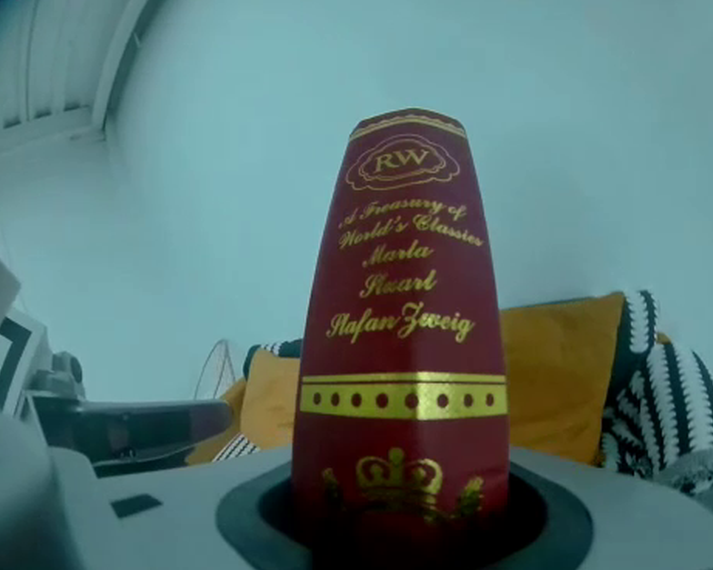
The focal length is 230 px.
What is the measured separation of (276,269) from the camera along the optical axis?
2.953ft

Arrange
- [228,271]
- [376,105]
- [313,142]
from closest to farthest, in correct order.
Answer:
[376,105], [313,142], [228,271]

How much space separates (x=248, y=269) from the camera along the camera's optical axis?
994 mm

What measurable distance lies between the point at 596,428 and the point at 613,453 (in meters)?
0.062

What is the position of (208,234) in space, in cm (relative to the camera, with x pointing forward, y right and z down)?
(105.1, -69.0, -24.6)

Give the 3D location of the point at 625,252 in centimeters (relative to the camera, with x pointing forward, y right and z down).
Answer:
(27.7, 51.5, -9.1)

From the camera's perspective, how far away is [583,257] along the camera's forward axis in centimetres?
33.3

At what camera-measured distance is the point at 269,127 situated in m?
0.679

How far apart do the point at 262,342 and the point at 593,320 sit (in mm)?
1240

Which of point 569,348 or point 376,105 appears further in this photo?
point 376,105

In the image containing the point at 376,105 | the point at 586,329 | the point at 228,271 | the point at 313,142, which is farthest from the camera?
the point at 228,271

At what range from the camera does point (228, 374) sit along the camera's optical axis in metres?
1.276

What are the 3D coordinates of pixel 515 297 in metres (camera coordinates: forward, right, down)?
(0.434, 0.344, 0.018)

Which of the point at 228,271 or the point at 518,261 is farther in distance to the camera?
the point at 228,271

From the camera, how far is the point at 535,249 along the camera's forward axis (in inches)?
15.28

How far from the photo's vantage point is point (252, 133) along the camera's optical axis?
0.721m

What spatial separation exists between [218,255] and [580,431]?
1.376 metres

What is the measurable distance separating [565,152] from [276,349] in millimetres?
1161

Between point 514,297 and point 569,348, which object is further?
point 514,297

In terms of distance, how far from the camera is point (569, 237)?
343mm

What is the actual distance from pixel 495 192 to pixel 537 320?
26.9 centimetres

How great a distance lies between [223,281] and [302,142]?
2.601 ft

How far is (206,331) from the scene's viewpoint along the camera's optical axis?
4.965 feet
